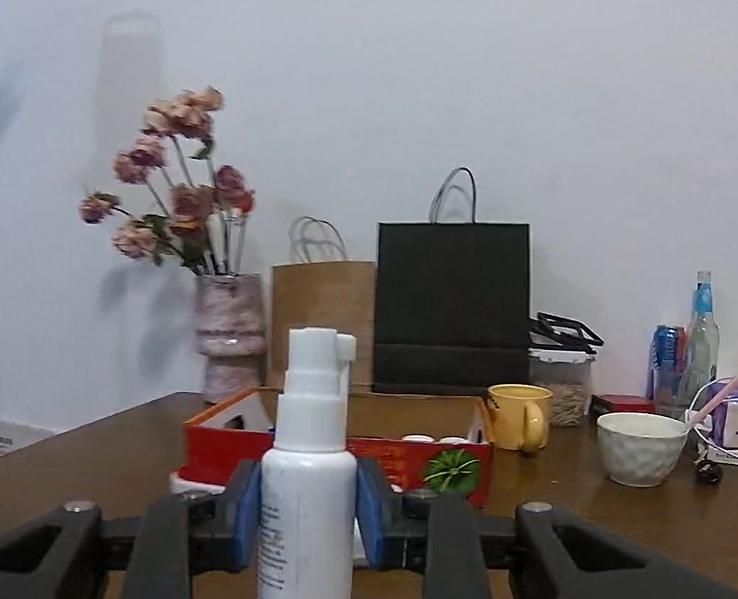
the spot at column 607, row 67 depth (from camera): 87.2 cm
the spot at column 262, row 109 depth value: 102.5 cm
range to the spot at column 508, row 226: 82.4 cm
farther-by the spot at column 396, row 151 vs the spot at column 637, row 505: 47.6 cm
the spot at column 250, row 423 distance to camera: 70.1 cm
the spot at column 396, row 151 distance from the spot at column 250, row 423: 56.4 cm
